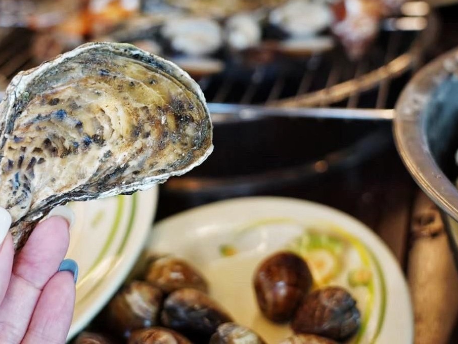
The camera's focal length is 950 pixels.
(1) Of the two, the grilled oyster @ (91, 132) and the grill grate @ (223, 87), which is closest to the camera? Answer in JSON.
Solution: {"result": "grilled oyster"}
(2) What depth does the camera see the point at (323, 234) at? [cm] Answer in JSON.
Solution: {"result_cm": 48.6}
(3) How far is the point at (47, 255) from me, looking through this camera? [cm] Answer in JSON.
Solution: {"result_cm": 40.1}
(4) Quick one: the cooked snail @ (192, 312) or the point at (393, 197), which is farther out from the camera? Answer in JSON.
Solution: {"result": "point at (393, 197)"}
